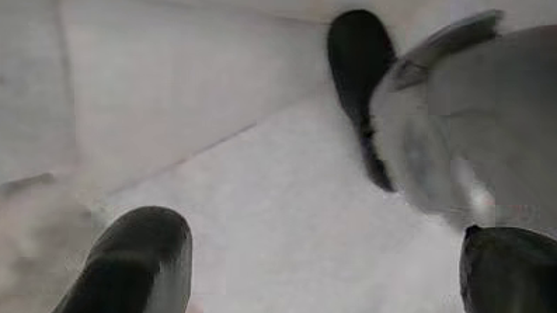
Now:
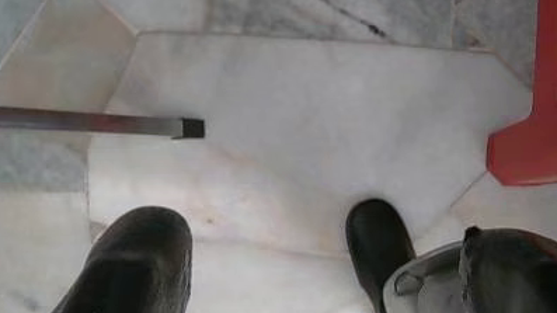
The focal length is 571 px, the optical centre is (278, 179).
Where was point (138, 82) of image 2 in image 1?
out of view
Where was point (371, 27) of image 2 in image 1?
out of view
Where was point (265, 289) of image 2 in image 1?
[250, 61]
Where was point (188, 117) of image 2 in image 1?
out of view
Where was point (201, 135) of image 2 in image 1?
out of view
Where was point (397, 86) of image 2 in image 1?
out of view
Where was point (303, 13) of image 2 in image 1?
out of view
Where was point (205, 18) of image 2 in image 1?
out of view
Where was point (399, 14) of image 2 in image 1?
out of view
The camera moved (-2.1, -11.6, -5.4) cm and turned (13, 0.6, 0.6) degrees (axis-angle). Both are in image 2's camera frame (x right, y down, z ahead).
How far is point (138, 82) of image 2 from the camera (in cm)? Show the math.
Match in image 1: out of view, so can't triangulate
Estimated depth: about 67.0 cm
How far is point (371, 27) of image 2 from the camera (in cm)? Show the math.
Match in image 1: out of view, so can't triangulate
Estimated depth: about 65.9 cm
